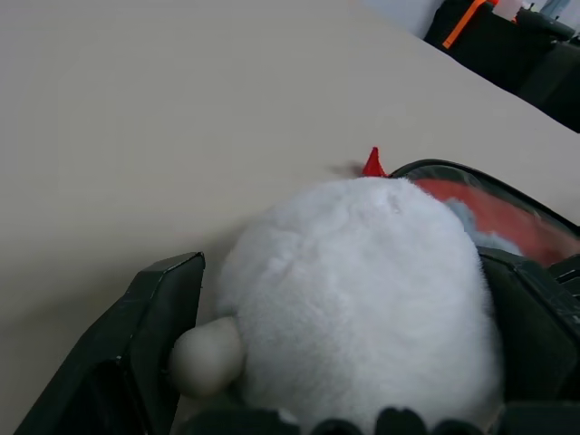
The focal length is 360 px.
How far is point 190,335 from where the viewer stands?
0.234 feet

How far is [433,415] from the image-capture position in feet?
0.206

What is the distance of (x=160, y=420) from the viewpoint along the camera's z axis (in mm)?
67

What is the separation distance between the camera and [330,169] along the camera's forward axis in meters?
0.196

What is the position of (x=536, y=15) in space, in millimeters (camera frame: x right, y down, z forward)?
(619, -510, 865)

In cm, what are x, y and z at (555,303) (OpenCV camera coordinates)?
(5.1, 1.6, 6.7)

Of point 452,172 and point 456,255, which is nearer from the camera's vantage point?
point 456,255

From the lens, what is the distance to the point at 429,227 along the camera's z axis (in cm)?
8.2

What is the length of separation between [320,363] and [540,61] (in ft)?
3.725

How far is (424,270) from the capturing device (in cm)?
7.6

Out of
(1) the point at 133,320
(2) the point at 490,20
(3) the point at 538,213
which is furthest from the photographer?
(2) the point at 490,20

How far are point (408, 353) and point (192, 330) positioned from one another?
0.043m

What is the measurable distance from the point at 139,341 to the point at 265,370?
2.4cm

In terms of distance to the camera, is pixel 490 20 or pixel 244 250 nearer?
pixel 244 250

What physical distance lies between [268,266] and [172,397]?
0.112 feet

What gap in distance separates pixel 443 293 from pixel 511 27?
112.6cm

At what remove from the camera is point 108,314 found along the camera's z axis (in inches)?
2.61

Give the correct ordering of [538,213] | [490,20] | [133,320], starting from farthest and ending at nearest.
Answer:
[490,20] > [538,213] > [133,320]

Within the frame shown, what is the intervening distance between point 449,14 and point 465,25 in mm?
60

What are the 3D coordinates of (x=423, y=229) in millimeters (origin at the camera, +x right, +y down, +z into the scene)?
(31, 2, 81)

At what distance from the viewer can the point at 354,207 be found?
81mm

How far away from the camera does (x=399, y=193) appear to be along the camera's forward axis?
3.38 inches
